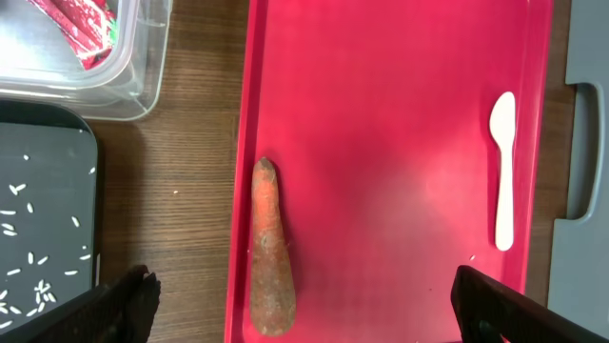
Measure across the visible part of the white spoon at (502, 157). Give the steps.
Real size ≈ 15.8 cm
Endpoints: (502, 94), (502, 251)
Size in the image = 251 - 94 = 157 px
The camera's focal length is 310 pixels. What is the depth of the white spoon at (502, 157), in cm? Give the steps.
Distance = focal length * real size / size in the image = 310 * 15.8 / 157 = 31.2 cm
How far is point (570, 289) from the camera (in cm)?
33.3
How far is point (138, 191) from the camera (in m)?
0.218
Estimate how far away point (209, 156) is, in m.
0.232
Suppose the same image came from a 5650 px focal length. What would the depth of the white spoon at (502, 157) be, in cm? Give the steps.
Distance = focal length * real size / size in the image = 5650 * 15.8 / 157 = 568.6 cm
